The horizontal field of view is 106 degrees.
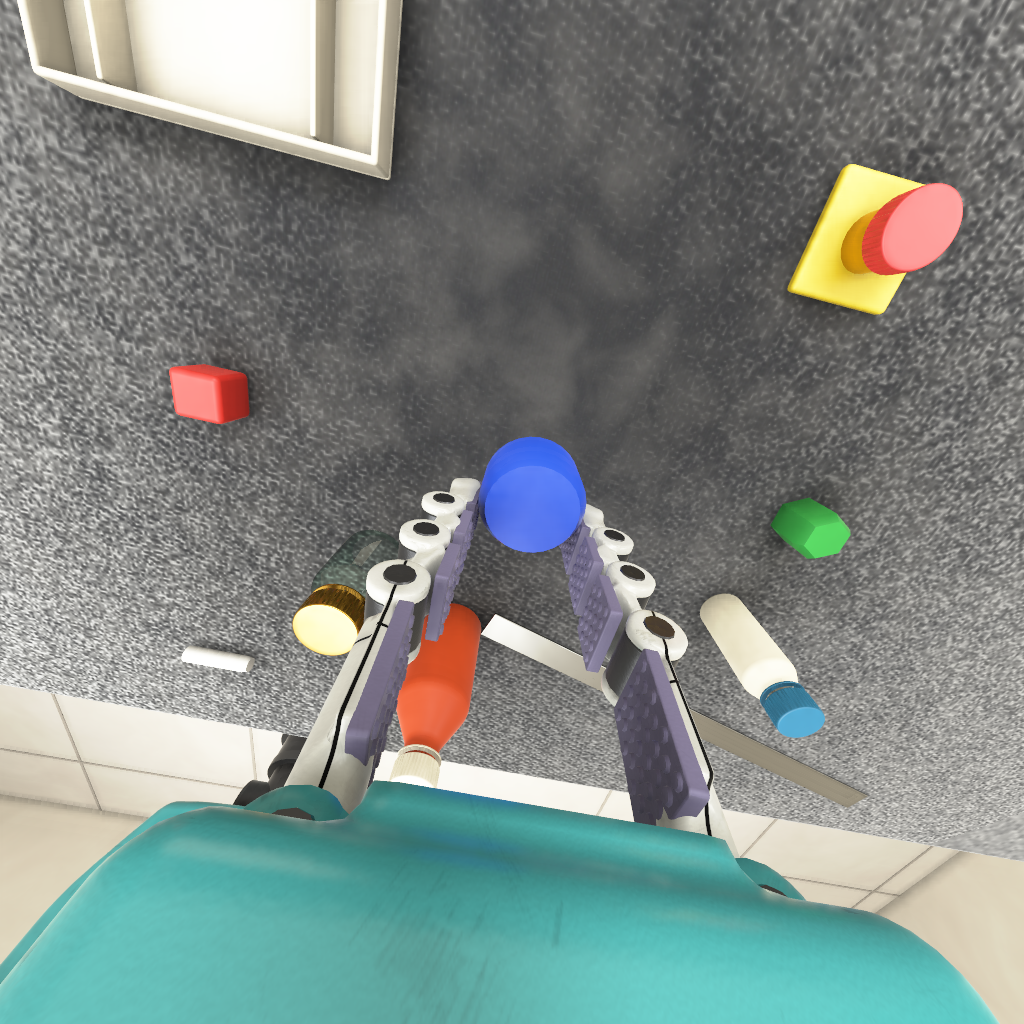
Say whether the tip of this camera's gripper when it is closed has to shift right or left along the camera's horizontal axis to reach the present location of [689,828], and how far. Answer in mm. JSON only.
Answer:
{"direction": "right", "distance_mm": 24}

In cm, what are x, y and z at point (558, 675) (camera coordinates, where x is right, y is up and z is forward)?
(4.9, -17.1, 39.8)

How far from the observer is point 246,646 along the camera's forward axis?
0.396 m

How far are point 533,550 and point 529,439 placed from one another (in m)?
0.043

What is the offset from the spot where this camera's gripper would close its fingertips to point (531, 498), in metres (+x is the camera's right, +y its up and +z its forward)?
(0.003, 0.014, -0.016)

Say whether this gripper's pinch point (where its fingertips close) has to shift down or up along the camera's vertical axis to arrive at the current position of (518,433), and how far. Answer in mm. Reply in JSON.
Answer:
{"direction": "up", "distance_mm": 70}

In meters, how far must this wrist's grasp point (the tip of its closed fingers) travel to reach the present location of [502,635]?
0.252

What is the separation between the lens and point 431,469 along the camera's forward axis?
1.010ft

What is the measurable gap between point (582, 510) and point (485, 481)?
0.120 feet

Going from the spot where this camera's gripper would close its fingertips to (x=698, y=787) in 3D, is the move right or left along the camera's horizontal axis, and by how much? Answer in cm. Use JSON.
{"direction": "right", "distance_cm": 2.6}

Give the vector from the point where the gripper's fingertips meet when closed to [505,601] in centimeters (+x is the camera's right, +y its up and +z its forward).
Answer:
(-1.0, -7.5, 21.1)

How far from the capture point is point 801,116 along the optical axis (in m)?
0.213

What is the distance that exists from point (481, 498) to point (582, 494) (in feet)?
0.119

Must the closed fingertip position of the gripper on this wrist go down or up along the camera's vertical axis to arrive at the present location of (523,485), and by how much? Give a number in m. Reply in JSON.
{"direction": "up", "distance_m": 0.018}

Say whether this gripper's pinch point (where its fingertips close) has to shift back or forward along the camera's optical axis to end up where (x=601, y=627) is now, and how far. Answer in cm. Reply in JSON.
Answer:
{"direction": "back", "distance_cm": 4.7}

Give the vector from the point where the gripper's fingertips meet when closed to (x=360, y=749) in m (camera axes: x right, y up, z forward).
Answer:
(-0.028, -0.027, -0.091)

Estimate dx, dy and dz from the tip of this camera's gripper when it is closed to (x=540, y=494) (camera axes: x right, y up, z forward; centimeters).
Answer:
(0.6, 1.5, -1.7)

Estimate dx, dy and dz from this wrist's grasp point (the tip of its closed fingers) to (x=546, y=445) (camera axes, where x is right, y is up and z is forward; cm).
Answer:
(0.9, 3.4, -0.6)

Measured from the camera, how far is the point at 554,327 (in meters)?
0.262

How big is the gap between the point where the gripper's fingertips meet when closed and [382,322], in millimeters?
204
